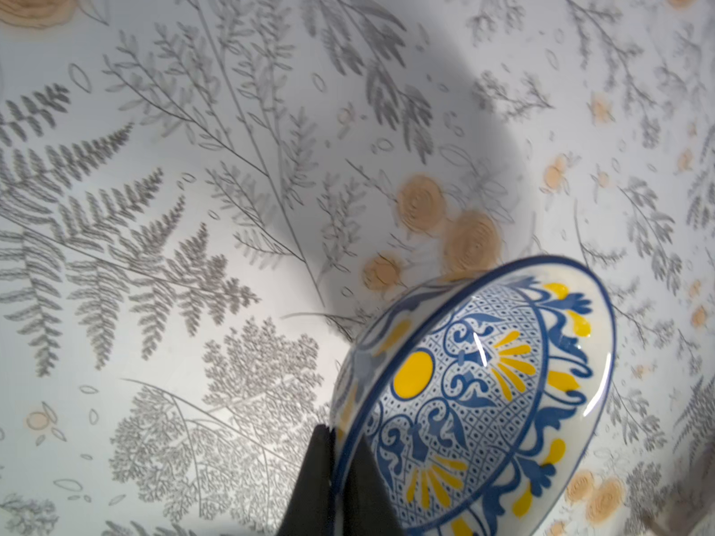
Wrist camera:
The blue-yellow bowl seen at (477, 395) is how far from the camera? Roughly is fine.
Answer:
14 centimeters
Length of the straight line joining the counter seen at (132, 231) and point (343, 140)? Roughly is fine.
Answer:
10 centimeters
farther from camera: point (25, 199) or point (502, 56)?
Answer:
point (502, 56)
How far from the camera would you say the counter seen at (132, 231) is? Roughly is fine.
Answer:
12 centimeters
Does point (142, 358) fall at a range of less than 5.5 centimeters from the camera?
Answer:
no
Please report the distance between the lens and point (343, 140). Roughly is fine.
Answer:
14 centimeters
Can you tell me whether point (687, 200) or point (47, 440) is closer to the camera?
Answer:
point (47, 440)
